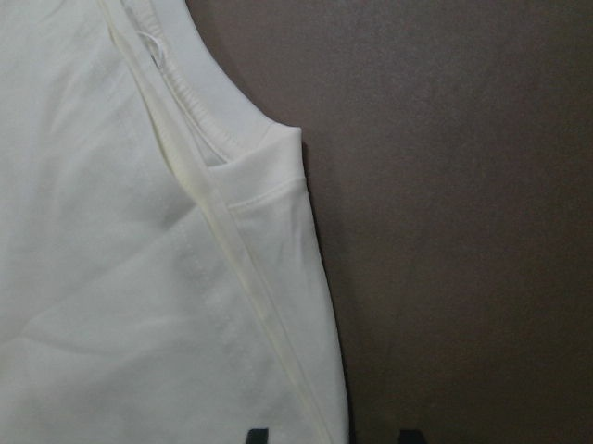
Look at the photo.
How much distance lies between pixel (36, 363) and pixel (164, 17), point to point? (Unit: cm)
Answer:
About 18.6 centimeters.
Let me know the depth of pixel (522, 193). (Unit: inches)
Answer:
It's about 6.1 inches away.
